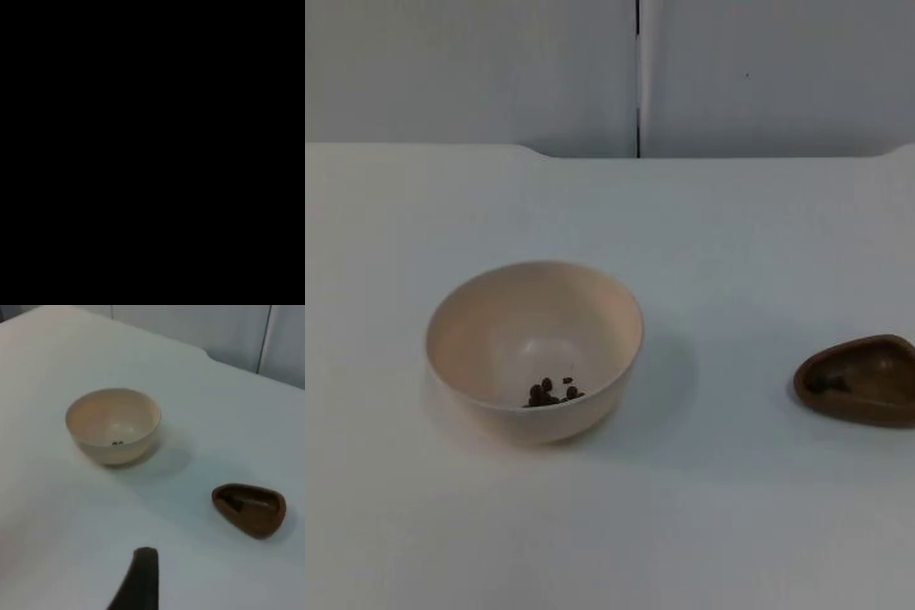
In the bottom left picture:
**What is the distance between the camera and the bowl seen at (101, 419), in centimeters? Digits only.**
64.5

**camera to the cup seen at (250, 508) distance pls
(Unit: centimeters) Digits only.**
52.1

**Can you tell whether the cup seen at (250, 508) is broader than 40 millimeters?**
Yes.

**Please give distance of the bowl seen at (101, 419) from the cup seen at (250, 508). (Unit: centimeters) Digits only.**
27.9

